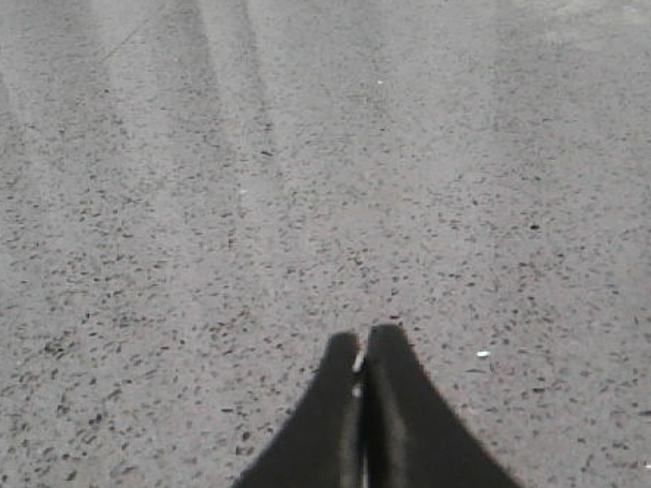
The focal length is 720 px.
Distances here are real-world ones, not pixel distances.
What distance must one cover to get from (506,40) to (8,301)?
1.066ft

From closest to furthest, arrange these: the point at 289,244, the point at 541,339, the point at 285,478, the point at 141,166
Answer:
the point at 285,478, the point at 541,339, the point at 289,244, the point at 141,166

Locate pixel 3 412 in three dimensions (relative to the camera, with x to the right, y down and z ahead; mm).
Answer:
(-89, 46, 210)

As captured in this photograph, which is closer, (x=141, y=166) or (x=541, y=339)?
(x=541, y=339)

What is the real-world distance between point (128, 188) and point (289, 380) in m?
0.14

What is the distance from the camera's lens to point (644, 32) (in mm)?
439

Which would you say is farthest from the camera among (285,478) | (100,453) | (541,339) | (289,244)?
(289,244)

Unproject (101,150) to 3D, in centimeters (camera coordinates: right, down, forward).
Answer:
(-10.4, -4.4, 34.0)

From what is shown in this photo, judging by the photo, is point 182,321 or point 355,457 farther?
point 182,321

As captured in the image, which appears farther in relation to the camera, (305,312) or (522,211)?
(522,211)

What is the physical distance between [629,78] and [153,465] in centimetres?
31.7

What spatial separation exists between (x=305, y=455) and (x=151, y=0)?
525 millimetres

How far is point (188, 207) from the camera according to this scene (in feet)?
0.96

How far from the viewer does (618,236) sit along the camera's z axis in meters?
0.26

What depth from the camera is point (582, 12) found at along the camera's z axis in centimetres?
47.8

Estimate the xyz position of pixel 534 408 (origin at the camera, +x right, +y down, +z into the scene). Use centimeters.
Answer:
(5.7, 4.4, 19.9)

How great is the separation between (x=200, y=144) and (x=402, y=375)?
26.2 cm

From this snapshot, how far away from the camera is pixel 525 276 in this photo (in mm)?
245

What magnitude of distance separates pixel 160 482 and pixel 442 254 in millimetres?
122

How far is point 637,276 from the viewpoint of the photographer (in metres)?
0.24

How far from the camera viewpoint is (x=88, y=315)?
24.2 cm

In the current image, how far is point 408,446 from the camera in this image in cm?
8.1

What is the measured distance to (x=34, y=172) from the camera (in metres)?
0.33
